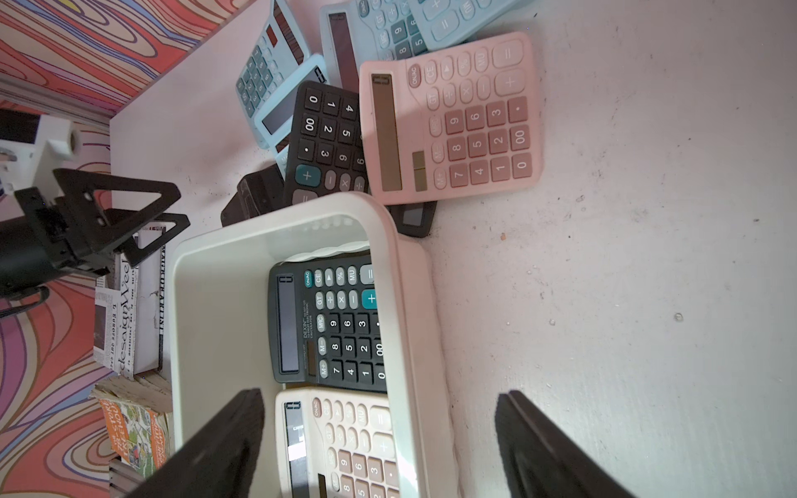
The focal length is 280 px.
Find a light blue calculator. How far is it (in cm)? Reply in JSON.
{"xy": [280, 63], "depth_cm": 35.3}
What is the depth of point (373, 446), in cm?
25.3
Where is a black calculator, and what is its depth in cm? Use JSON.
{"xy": [325, 341], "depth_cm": 28.5}
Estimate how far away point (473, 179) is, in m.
0.24
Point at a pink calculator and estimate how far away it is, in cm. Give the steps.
Position in the image: (449, 106)
Edge pixels: (362, 131), (539, 107)
Apparent span = √((539 − 362)² + (131 − 107)²) = 179 px
Physical span ≈ 14.8 cm
Depth = focal length × physical span ÷ apparent span = 280 × 14.8 ÷ 179 = 23.2 cm
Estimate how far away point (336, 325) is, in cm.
27.9
